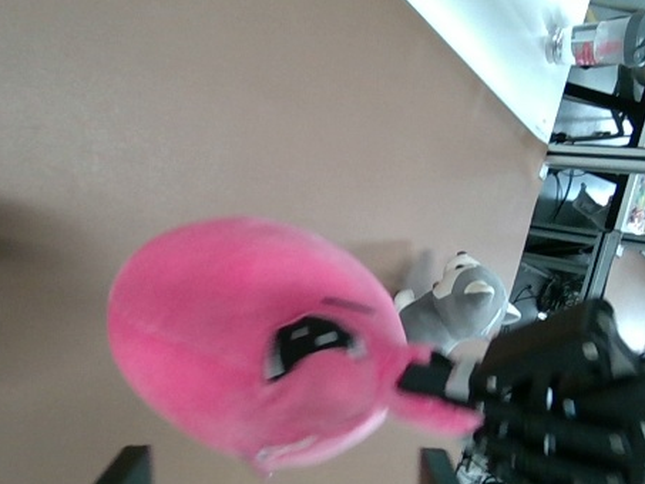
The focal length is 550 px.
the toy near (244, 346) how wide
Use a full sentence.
Width-wise, the toy near (244, 346) comes in at 14.8 cm.
